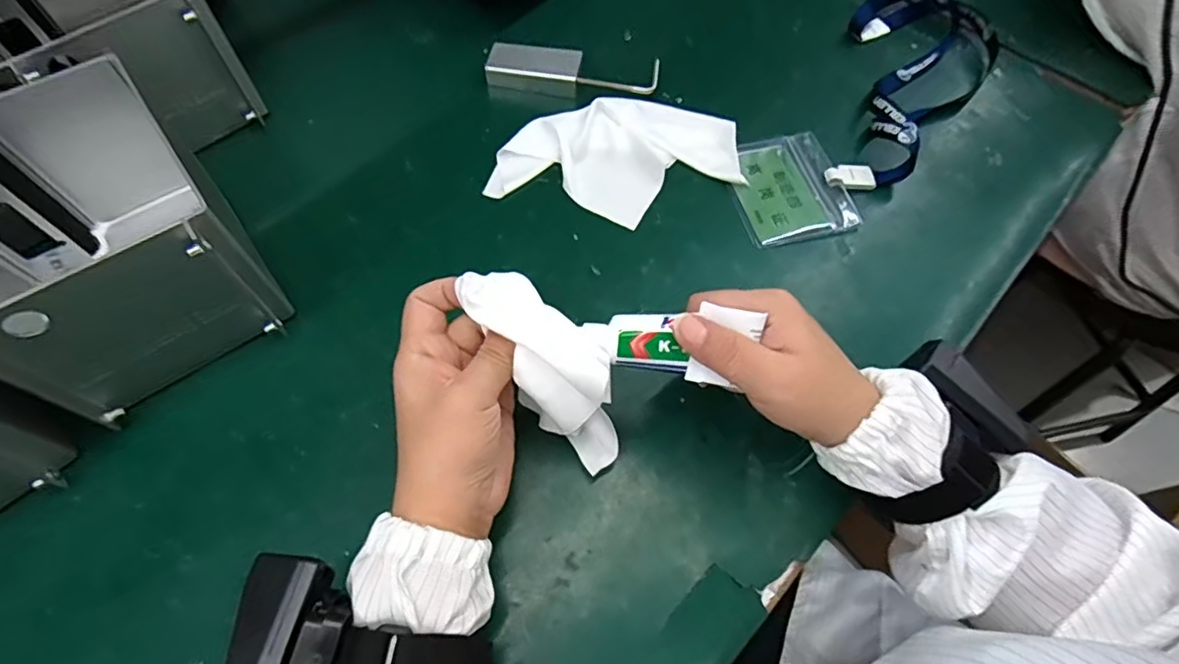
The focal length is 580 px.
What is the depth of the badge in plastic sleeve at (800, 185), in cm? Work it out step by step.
Endpoints: (743, 219), (851, 195)
Physical size ≈ 8.6 cm
Size in the image = sqrt((851 - 743)^2 + (219 - 195)^2) = 111 px
Depth = focal length * physical size / size in the image = 580 * 8.6 / 111 = 44.9 cm
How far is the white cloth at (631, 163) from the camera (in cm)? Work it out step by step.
Endpoints: (519, 131), (745, 183)
Physical size ≈ 18.0 cm
Size in the image = sqrt((745 - 519)^2 + (183 - 131)^2) = 232 px
Depth = focal length * physical size / size in the image = 580 * 18.0 / 232 = 45.0 cm
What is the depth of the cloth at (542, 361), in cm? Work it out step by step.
Endpoints: (470, 272), (596, 475)
Physical size ≈ 12.9 cm
Size in the image = sqrt((596 - 470)^2 + (475 - 272)^2) = 239 px
Depth = focal length * physical size / size in the image = 580 * 12.9 / 239 = 31.3 cm
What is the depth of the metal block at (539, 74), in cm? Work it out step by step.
Endpoints: (484, 68), (577, 77)
Physical size ≈ 7.9 cm
Size in the image = sqrt((577 - 484)^2 + (77 - 68)^2) = 93 px
Depth = focal length * physical size / size in the image = 580 * 7.9 / 93 = 49.3 cm
